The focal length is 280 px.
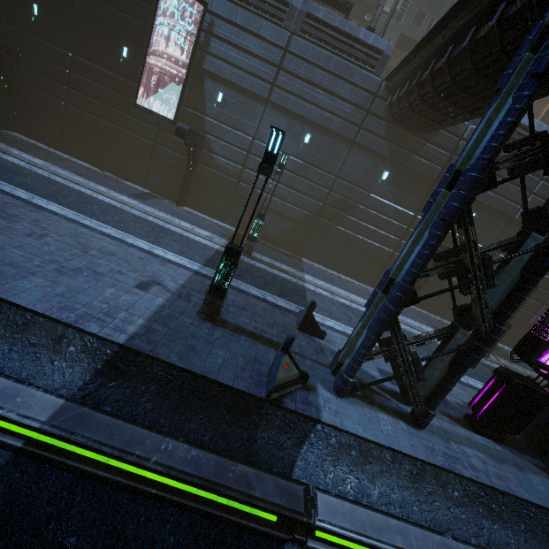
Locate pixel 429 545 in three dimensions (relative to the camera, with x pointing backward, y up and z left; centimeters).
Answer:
(-562, -539, -308)

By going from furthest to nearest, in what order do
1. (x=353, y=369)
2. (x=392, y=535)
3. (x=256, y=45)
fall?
(x=256, y=45) → (x=353, y=369) → (x=392, y=535)

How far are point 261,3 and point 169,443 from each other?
21666mm

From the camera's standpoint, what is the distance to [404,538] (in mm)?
5527

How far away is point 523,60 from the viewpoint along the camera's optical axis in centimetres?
591

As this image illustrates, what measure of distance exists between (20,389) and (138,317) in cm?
277

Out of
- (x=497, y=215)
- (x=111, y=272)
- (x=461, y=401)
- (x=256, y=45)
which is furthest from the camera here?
(x=497, y=215)

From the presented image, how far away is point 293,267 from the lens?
1755cm

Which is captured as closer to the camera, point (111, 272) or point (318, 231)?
point (111, 272)

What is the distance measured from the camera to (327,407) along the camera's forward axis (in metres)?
7.43

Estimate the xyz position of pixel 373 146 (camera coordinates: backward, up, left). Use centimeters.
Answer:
(-1797, 817, -632)

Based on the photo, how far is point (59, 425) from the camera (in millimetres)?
4862

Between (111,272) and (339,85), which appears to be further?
(339,85)

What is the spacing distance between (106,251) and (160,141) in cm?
1187

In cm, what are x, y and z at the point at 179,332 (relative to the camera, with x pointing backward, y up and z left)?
(-770, -158, 259)

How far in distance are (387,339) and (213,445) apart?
5633 mm

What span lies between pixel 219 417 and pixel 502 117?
8.93m

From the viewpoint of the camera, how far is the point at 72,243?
376 inches

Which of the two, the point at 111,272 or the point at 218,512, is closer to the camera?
the point at 218,512

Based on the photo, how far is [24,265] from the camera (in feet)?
24.9

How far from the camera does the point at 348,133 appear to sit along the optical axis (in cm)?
1782

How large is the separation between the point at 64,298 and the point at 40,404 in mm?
2885

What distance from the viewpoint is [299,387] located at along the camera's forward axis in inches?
301
